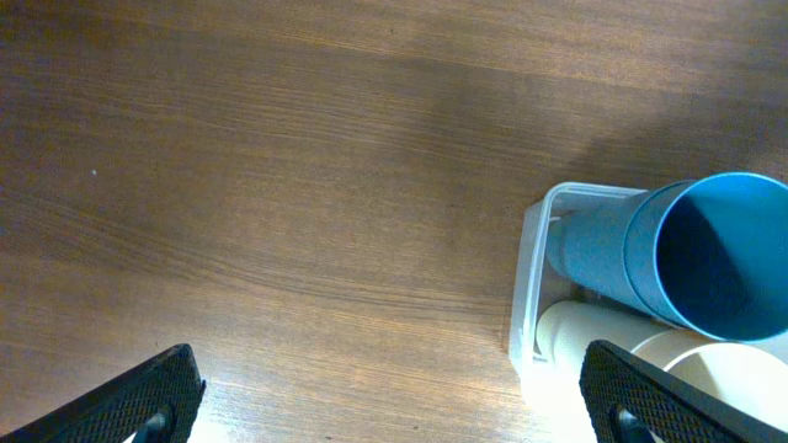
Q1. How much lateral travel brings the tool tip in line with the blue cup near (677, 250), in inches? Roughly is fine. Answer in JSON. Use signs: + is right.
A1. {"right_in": 8}

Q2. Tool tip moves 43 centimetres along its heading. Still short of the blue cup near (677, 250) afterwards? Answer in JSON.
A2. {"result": false}

